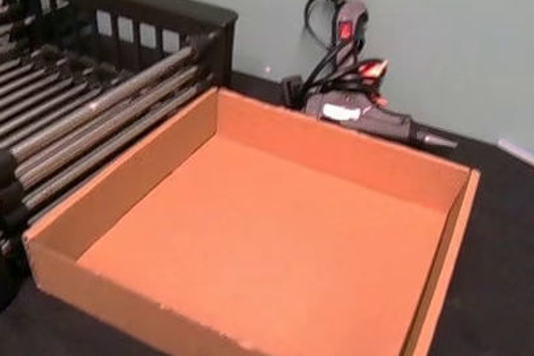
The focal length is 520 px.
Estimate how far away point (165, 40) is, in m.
0.532
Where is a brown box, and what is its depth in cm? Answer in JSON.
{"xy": [273, 245], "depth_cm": 32.6}
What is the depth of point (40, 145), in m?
0.265
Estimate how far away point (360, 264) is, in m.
0.319
